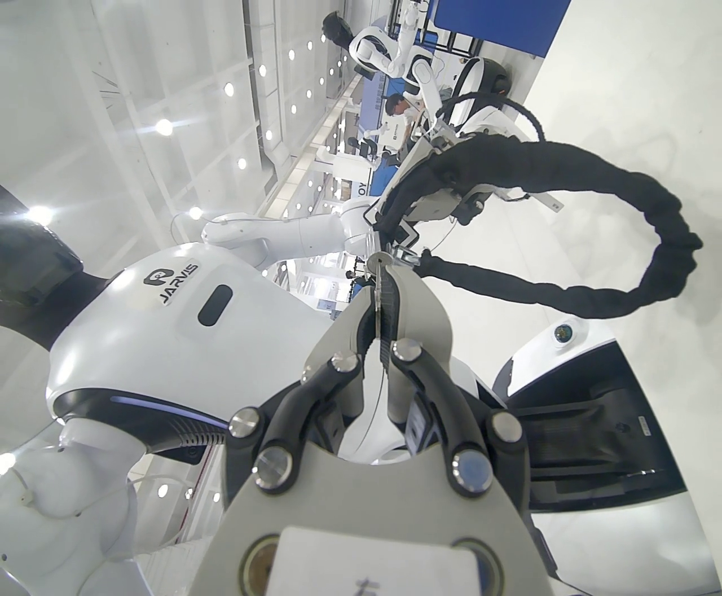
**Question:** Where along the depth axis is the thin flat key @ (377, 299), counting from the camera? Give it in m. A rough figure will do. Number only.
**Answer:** 0.12

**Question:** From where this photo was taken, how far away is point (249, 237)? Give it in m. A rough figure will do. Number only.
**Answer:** 0.63

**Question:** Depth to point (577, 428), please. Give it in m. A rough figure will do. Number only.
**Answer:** 0.64

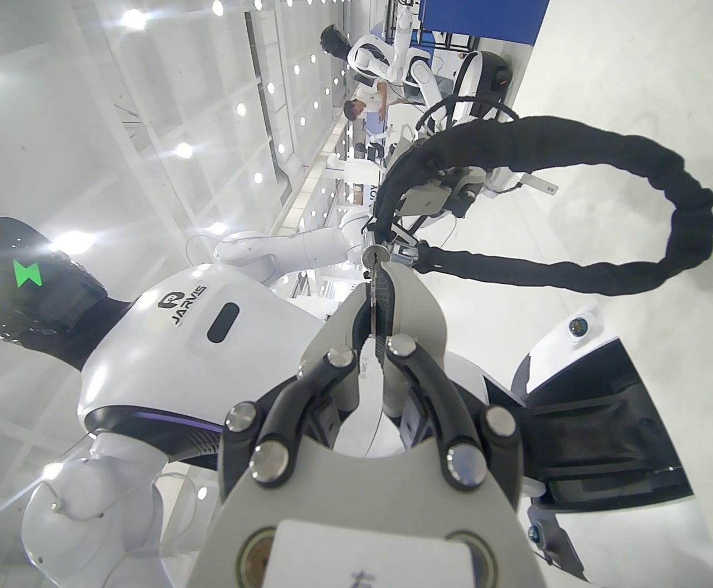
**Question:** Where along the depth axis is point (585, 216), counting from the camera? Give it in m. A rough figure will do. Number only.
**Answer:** 0.34

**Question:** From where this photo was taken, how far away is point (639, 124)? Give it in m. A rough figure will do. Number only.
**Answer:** 0.26

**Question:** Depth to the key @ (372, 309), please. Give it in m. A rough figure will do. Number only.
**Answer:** 0.11

